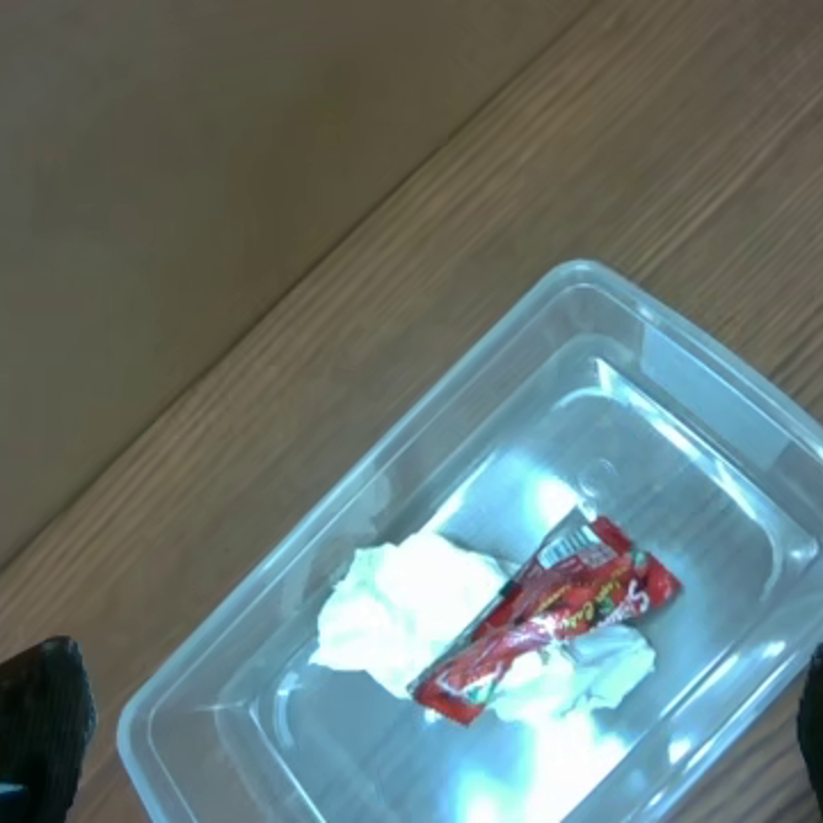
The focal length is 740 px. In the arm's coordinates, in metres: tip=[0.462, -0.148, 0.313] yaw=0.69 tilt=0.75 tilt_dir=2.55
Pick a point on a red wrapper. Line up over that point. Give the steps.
Red wrapper: at (593, 581)
Spot straight below the gripper: (594, 640)
Gap right in the image ≈ 0.002 m
Gap up in the image ≈ 0.027 m
Image right, in the arm's axes = (cos(yaw), sin(yaw)) = (cos(0.69), sin(0.69)) = (0.771, 0.637)
Image up, in the arm's axes = (-sin(yaw), cos(yaw)) = (-0.637, 0.771)
Move = gap right · image right + gap up · image up = 0.002 · (0.771, 0.637) + 0.027 · (-0.637, 0.771) = (-0.016, 0.022) m
Goal = tip + move = (0.462, -0.148) + (-0.016, 0.022) = (0.446, -0.126) m
Distance to move = √((-0.016)² + 0.022²) = 0.027 m
Lined up before moving (within 0.02 m)? 0.027 ≥ 0.02, so no
